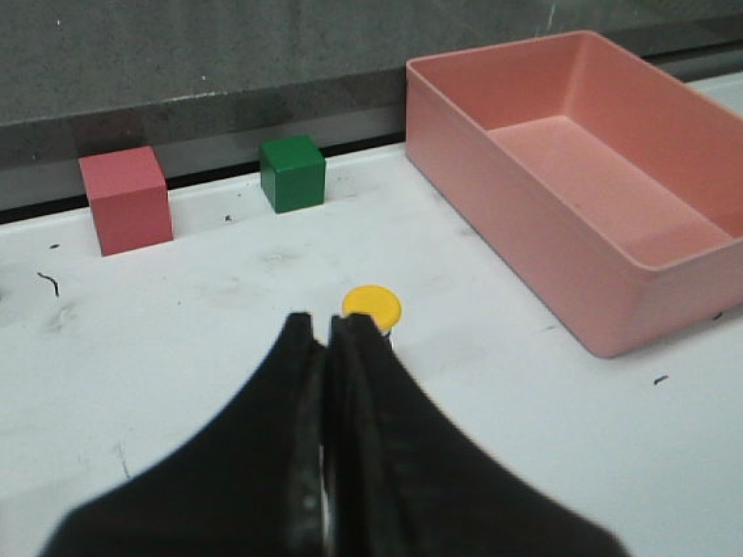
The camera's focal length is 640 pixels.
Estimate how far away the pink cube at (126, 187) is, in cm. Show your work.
Real size ≈ 8.2 cm
Endpoints: (117, 152), (141, 247)
Size in the image = √((141 − 117)² + (247 − 152)²) = 98 px
Distance from the camera = focal length × real size ÷ size in the image = 640 × 8.2 ÷ 98 = 53.6 cm
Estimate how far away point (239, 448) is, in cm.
7.3
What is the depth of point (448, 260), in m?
0.550
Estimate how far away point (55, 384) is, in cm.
43.6
